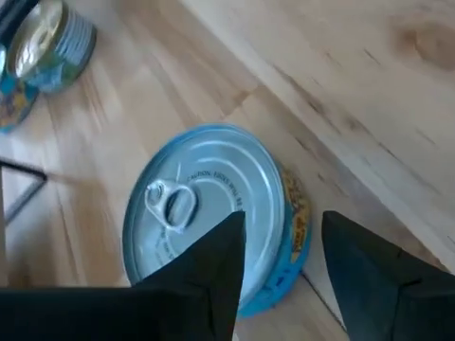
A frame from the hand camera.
Operator: For alignment with the tin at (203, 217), what lateral step should the arm take?
Robot: left 33 mm
Operator: Along the approach direction, how far must the gripper still advance to reach the tin?
Robot: 16 mm
